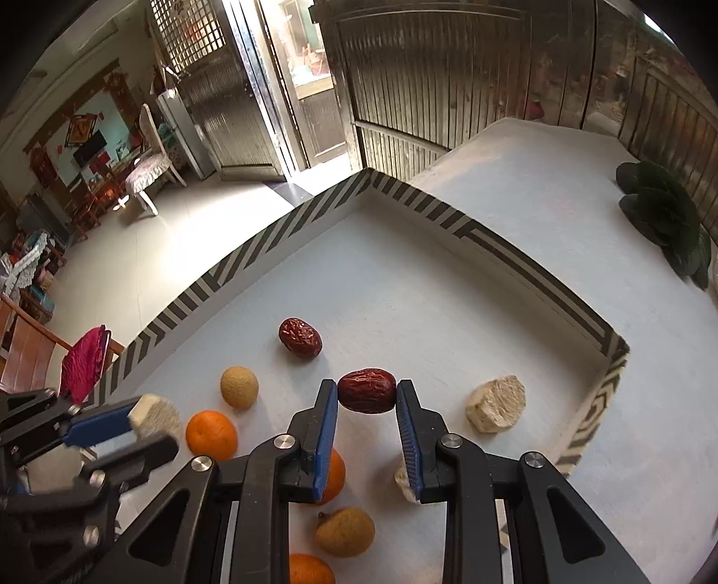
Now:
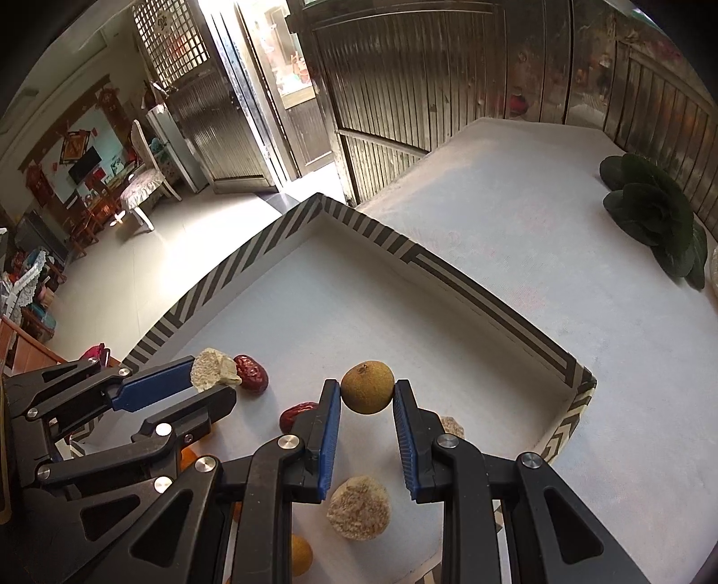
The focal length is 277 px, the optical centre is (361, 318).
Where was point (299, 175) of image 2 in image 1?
[307, 166]
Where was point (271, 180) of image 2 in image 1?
[280, 169]
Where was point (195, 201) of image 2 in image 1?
[200, 187]
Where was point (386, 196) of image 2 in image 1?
[422, 181]
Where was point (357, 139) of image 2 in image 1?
[373, 131]
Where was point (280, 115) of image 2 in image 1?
[293, 105]
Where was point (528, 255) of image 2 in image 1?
[558, 242]
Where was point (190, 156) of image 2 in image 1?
[198, 142]
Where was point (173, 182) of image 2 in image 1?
[180, 167]
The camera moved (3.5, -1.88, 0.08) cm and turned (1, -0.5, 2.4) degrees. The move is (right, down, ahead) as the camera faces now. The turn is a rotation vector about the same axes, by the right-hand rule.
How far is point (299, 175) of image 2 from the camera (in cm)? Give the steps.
Match in image 1: (307, 166)
Lens distortion: too large to triangulate
Estimated depth ≈ 174.5 cm
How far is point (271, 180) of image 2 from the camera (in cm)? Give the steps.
Match in image 1: (280, 169)
Lens distortion: too large to triangulate
Estimated depth ≈ 162.5 cm
